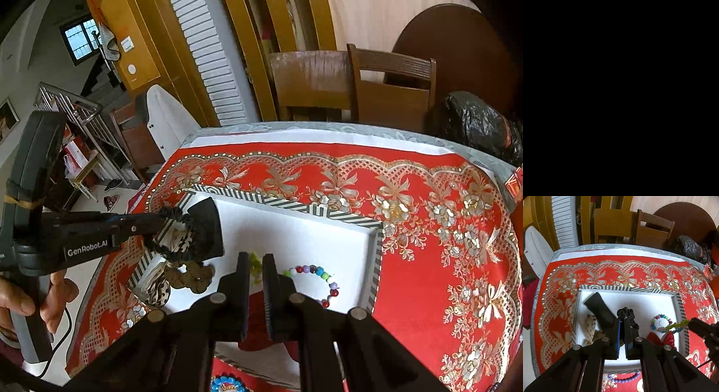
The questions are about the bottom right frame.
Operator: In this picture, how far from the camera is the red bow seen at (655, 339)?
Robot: 21.6 cm.
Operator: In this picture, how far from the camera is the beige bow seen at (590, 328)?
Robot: 20.2 cm.
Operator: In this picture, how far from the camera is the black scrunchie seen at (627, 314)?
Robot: 14.2 cm.
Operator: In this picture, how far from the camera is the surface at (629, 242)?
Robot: 81.9 cm.
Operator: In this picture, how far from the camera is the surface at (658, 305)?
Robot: 29.0 cm.
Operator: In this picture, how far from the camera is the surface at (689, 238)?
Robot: 56.1 cm.
